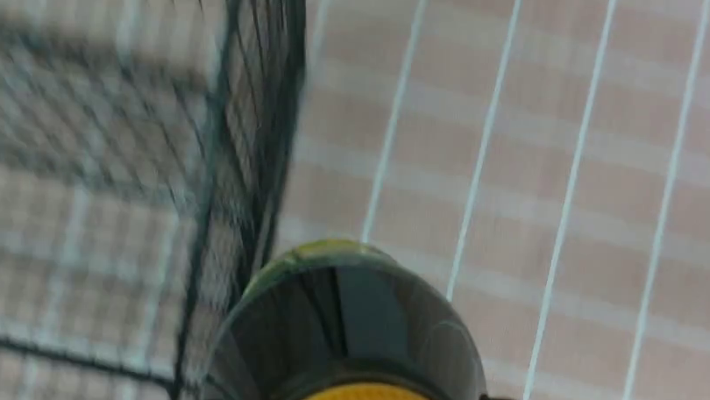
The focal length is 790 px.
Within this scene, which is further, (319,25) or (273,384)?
(319,25)

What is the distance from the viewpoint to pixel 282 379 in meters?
0.12

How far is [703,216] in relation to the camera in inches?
16.40

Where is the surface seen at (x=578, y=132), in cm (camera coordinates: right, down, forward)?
(11.5, -3.4, 42.0)

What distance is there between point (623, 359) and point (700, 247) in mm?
70

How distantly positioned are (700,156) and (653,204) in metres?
0.04

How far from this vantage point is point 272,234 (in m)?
0.40

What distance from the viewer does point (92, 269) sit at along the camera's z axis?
1.287 ft

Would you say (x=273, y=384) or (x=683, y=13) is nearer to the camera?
(x=273, y=384)

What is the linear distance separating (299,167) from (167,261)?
0.08m

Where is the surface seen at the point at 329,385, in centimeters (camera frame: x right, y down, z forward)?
(-0.3, 2.5, 10.6)

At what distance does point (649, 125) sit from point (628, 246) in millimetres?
65

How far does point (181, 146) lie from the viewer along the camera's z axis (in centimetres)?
40.5

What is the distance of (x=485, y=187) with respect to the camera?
412 millimetres

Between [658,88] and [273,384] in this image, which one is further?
[658,88]

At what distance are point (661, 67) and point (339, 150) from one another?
173 mm

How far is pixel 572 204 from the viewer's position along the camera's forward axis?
414 millimetres

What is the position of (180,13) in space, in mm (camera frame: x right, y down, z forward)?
(-90, -96, 416)

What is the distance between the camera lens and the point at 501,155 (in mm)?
416

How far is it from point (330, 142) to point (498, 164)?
8.7cm

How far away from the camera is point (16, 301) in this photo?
15.27 inches
